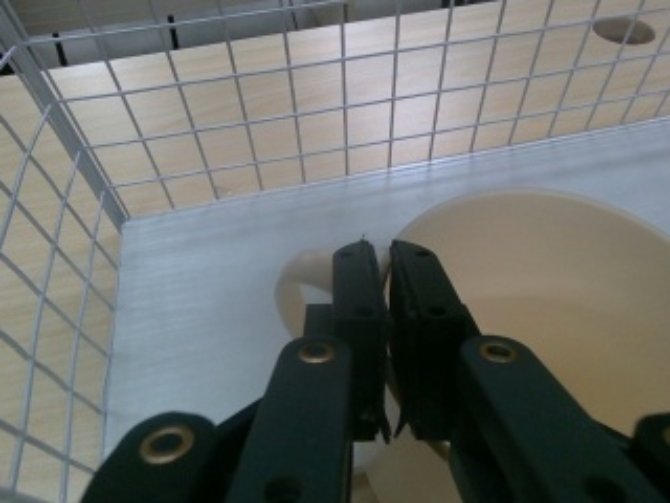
Query: For this image, is the white floor at pixel (208, 304) less than 17 cm away from the camera?
Result: No
Query: Please tell me the depth of the surface at (243, 145) as seen from the camera. Use a full sentence.
Result: The surface at (243, 145) lies at roughly 30.7 cm from the camera.
Query: So how far away from us is the cup at pixel (604, 336) in this picture? Use a full sentence.
Result: The camera sees the cup at pixel (604, 336) at a depth of 17.3 cm.
Query: Where along the depth axis is the surface at (633, 89), counting from the camera? Use a full sentence.
Result: The distance between the lens and the surface at (633, 89) is 31.8 cm.
Query: Taking depth into account, what's the distance between the surface at (82, 122) and the cup at pixel (604, 336)? Use a full sentence.
Result: The distance from the surface at (82, 122) to the cup at pixel (604, 336) is 35.5 cm.
Query: Find the depth of the surface at (476, 252). Use a full sentence.
Result: Along the camera's viewing axis, the surface at (476, 252) is 18.0 cm out.
Query: Distance of the surface at (82, 122) from the lens? Use a full sentence.
Result: Relative to the camera, the surface at (82, 122) sits at a depth of 33.4 cm.
